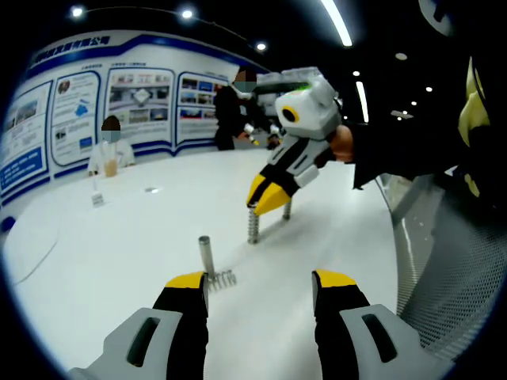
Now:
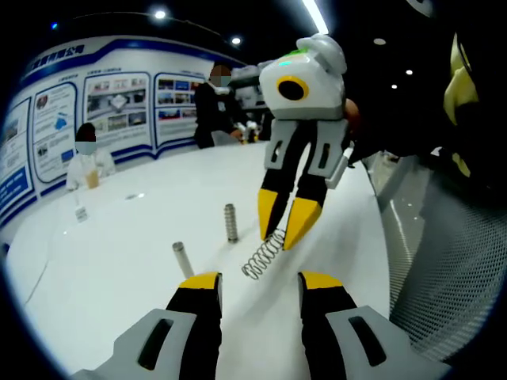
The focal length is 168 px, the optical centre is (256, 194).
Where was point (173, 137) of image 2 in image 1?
[193, 136]
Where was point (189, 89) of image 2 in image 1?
[212, 91]
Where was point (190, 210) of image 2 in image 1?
[210, 209]
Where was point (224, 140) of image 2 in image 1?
[244, 144]
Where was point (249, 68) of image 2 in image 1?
[273, 75]
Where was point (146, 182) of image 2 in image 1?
[165, 177]
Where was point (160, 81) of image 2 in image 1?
[184, 80]
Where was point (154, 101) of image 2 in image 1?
[176, 99]
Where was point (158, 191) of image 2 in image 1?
[177, 187]
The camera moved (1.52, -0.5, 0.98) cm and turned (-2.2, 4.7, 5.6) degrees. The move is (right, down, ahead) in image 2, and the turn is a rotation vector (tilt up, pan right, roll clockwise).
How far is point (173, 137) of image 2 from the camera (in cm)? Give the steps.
In image 1: (193, 136)
Lens distortion: too large to triangulate
Depth ≈ 218.2 cm
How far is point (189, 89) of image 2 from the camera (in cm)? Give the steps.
In image 1: (212, 91)
Lens distortion: too large to triangulate
Depth ≈ 213.9 cm
